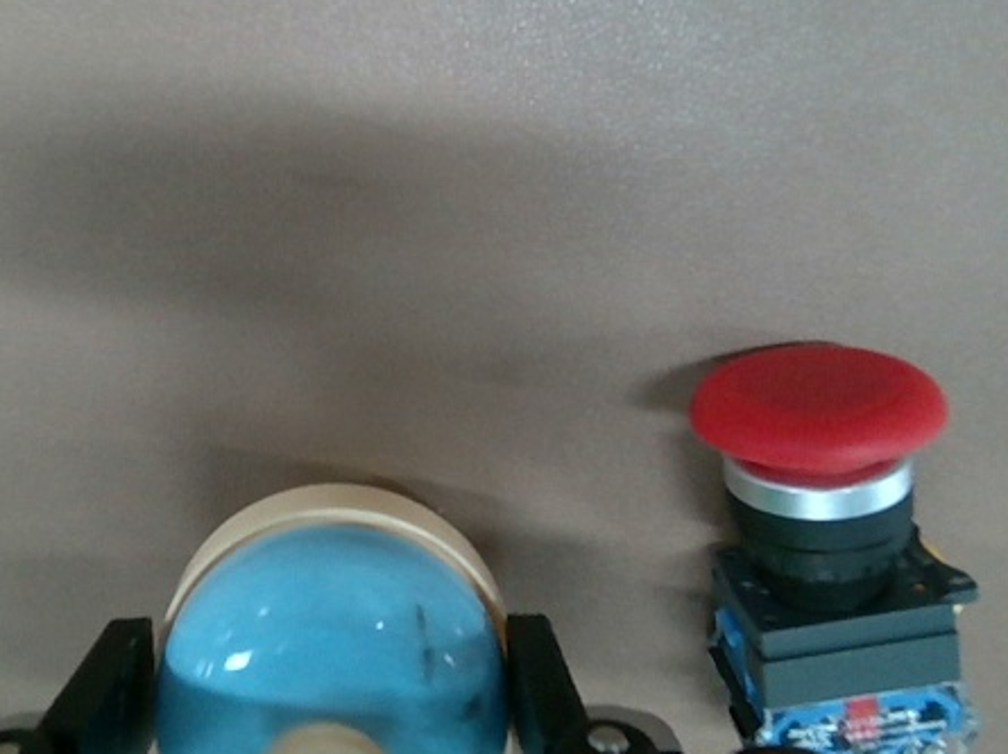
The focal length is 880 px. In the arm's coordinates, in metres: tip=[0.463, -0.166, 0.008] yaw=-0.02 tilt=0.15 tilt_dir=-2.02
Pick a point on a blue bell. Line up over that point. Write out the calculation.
Blue bell: pixel (329, 696)
Spot straight below the gripper: (328, 653)
Offset right in the picture ≈ 0.005 m
Offset up in the picture ≈ 0.015 m (as if seen from straight overhead; perspective puts the point's pixel below the landing spot)
Picture right, in the arm's axes = (cos(yaw), sin(yaw)) = (cos(-0.02), sin(-0.02)) = (1.000, -0.020)
Picture up, in the arm's axes = (-sin(yaw), cos(yaw)) = (0.020, 1.000)
Move = offset right · picture right + offset up · picture up = 0.005 · (1.000, -0.020) + 0.015 · (0.020, 1.000) = (0.005, 0.015) m
New position = tip + move = (0.463, -0.166) + (0.005, 0.015) = (0.468, -0.151) m
Length of the move = √(0.005² + 0.015²) = 0.016 m
Lined up to begin with (within 0.02 m)? 0.016 < 0.02, so yes
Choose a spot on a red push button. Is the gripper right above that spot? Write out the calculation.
Red push button: pixel (821, 533)
Spot straight below the gripper: (328, 653)
Offset right in the picture ≈ 0.080 m
Offset up in the picture ≈ 0.034 m
Picture right, in the arm's axes = (cos(yaw), sin(yaw)) = (cos(-0.02), sin(-0.02)) = (1.000, -0.020)
Picture up, in the arm's axes = (-sin(yaw), cos(yaw)) = (0.020, 1.000)
Move = offset right · picture right + offset up · picture up = 0.080 · (1.000, -0.020) + 0.034 · (0.020, 1.000) = (0.081, 0.032) m
New position = tip + move = (0.463, -0.166) + (0.081, 0.032) = (0.544, -0.134) m
Length of the move = √(0.081² + 0.032²) = 0.087 m
Lined up (within 0.02 m)? 0.087 ≥ 0.02, so no
